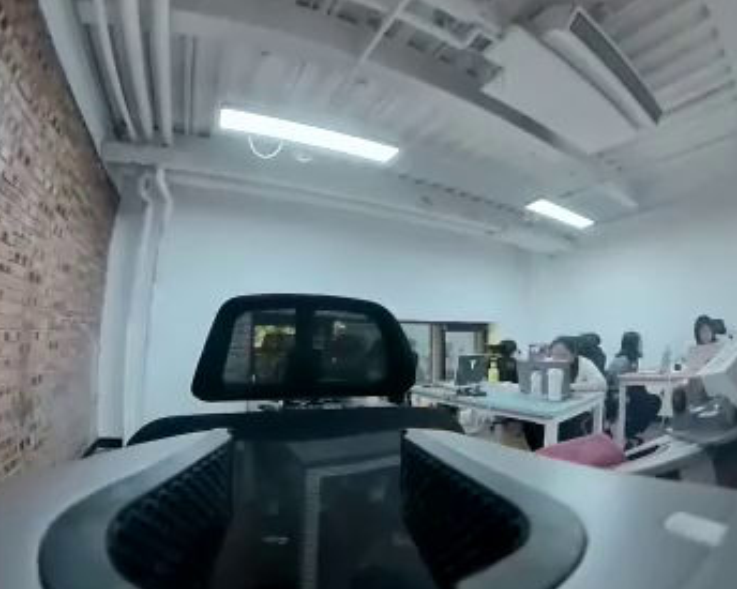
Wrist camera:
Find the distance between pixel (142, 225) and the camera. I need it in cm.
About 230.2 cm.
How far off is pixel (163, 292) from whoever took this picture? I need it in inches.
Pixel (163, 292) sits about 96.7 in away.
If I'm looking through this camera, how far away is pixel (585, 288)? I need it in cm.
Approximately 418.4 cm.
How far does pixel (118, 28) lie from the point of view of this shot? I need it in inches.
Around 44.4 in.
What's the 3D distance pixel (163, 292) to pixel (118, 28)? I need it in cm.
I'd say 203.7 cm.
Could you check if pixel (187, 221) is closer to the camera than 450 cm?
yes
